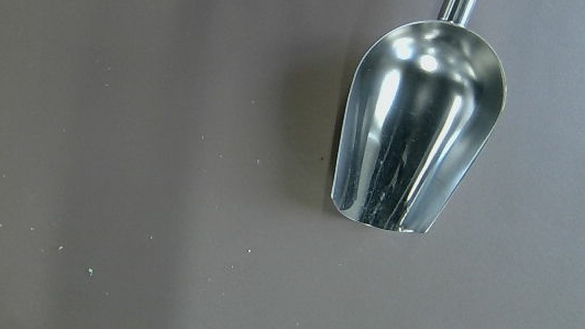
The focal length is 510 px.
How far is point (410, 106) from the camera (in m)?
0.340
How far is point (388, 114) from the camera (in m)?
0.340
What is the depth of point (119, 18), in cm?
36.5
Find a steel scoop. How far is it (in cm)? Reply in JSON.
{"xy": [422, 125], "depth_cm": 33.8}
